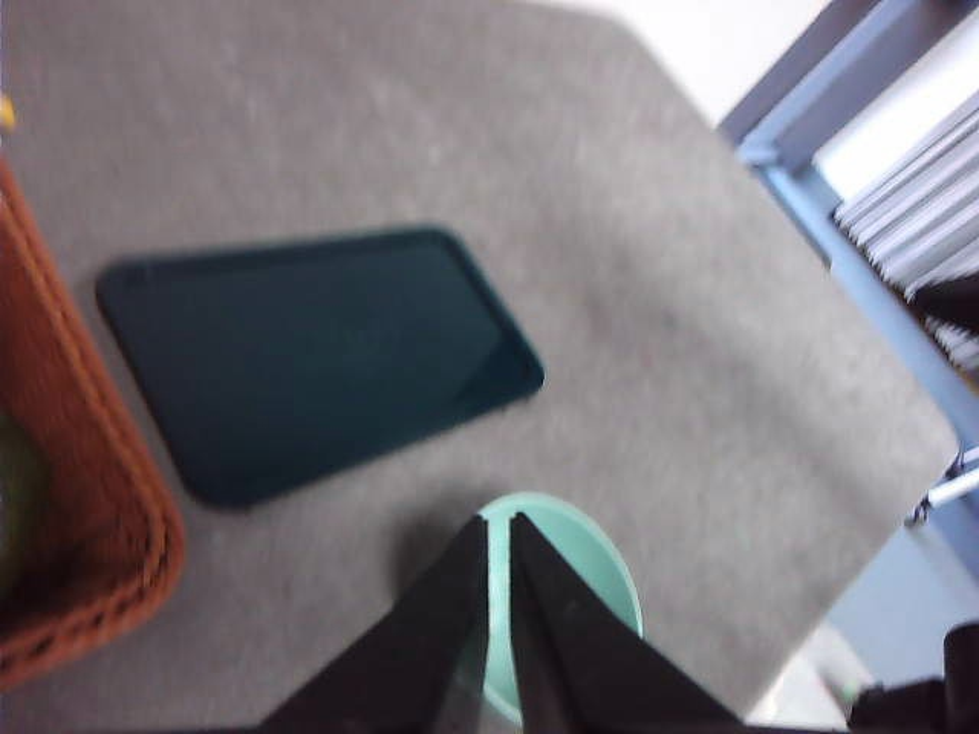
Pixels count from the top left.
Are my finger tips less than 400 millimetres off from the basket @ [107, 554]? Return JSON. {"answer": true}
